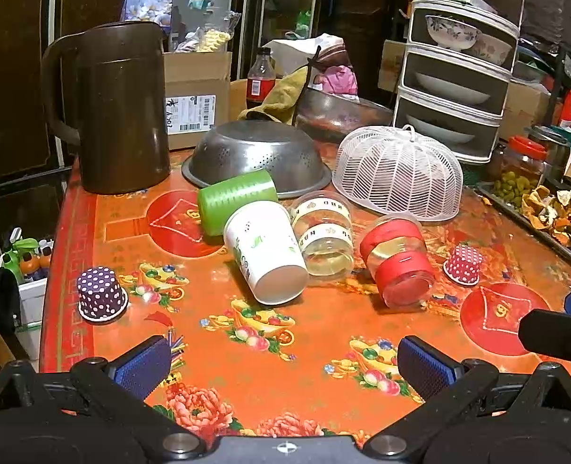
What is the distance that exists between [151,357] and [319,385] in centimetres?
17.8

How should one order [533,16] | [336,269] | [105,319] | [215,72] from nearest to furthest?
1. [105,319]
2. [336,269]
3. [215,72]
4. [533,16]

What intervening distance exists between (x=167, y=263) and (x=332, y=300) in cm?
18.0

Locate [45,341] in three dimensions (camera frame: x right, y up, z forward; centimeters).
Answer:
(-21.6, -9.4, 25.1)

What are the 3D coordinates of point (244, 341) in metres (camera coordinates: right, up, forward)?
(-0.035, -0.093, 0.287)

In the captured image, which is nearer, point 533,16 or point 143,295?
point 143,295

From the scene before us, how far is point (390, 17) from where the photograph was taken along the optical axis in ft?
4.127

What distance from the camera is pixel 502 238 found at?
501mm

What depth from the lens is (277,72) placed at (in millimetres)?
748

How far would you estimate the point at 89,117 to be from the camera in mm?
439

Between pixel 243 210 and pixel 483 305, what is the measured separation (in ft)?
0.951

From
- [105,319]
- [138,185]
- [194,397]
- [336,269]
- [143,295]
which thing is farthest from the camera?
[138,185]

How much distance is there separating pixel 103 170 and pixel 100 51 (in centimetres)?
18.1

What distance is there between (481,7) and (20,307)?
55.88 inches

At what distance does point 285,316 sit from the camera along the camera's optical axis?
0.318m

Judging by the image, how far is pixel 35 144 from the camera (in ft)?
2.953

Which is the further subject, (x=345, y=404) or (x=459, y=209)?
(x=459, y=209)

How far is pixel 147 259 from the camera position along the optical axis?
1.212ft

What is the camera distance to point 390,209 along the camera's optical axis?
496mm

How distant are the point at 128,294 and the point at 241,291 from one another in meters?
0.113

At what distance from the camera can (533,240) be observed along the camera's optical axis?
514 mm

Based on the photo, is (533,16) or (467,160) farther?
(533,16)

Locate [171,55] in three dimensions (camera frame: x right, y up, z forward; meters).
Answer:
(-0.208, 0.330, 0.568)
